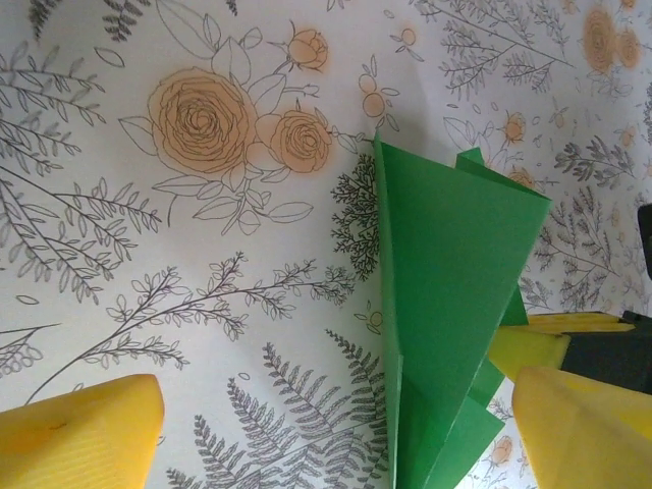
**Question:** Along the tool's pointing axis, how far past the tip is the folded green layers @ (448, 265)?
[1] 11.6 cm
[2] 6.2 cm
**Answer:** 2

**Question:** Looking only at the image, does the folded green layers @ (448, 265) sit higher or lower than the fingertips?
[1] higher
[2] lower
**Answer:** 1

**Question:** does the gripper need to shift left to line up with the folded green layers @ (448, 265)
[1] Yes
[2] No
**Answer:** 2

